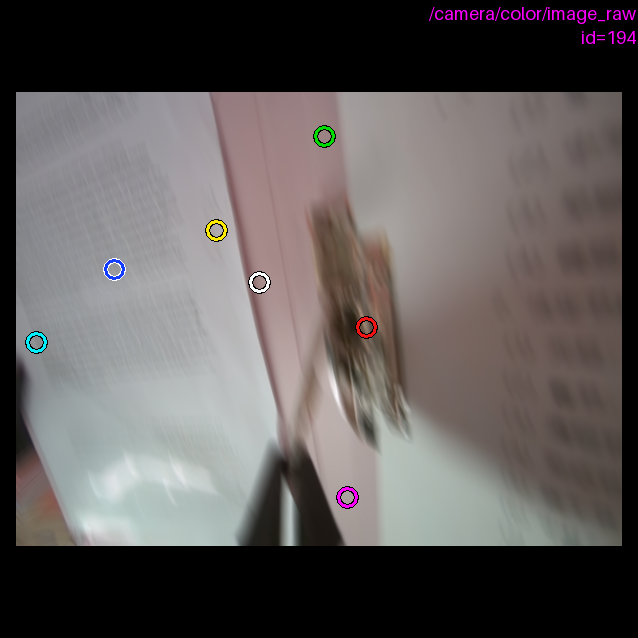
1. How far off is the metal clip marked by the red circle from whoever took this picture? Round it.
11cm.
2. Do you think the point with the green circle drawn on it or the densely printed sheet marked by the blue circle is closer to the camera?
The point with the green circle drawn on it.
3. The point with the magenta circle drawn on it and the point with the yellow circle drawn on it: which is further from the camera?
The point with the magenta circle drawn on it.
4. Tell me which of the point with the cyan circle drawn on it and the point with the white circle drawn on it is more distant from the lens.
The point with the cyan circle drawn on it.
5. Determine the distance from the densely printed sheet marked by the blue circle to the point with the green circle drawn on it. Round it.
14cm.
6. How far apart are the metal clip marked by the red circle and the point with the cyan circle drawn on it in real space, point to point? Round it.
23cm.
